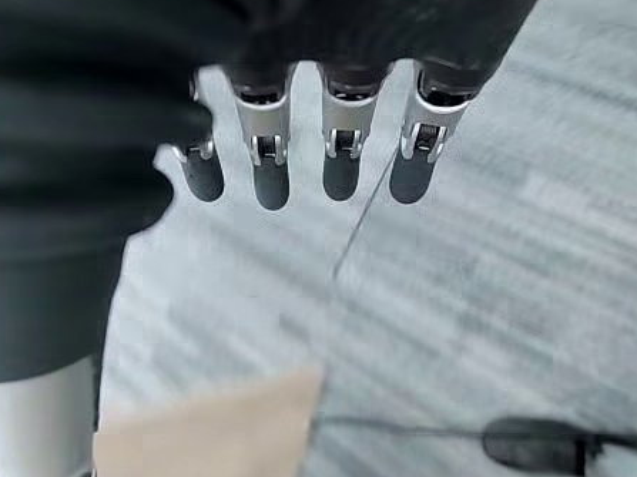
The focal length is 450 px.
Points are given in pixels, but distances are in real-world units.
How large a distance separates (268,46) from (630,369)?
0.634 metres

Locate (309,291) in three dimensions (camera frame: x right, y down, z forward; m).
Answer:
(-0.013, 0.085, 0.718)

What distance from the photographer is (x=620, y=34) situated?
61.4cm

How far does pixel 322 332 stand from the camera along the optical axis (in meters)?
0.700

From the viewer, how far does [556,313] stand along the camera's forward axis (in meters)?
0.591

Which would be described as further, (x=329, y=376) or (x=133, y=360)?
(x=133, y=360)

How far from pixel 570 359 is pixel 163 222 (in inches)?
27.51

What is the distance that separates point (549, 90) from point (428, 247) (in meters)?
0.238

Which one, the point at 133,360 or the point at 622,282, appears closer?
the point at 622,282

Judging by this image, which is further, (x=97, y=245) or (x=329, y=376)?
(x=329, y=376)

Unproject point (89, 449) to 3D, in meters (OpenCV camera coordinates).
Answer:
(-0.044, 0.041, 0.078)

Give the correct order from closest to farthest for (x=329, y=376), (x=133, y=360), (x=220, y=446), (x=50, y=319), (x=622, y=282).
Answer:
(x=50, y=319) → (x=220, y=446) → (x=622, y=282) → (x=329, y=376) → (x=133, y=360)

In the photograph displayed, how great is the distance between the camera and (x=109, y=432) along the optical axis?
281 millimetres

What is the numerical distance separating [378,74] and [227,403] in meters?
0.364

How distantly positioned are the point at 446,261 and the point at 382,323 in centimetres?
12.5

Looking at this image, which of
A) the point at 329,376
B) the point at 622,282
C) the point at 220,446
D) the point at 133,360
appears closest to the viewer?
the point at 220,446

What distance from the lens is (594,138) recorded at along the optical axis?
1.990 feet

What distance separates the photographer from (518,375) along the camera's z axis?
23.40 inches

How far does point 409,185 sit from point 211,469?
1.215 ft

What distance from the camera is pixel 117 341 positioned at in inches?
34.54

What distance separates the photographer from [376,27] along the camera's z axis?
0.073m

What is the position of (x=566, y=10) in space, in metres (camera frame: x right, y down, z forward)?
(0.303, -0.279, 0.641)

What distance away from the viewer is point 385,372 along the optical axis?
0.655m
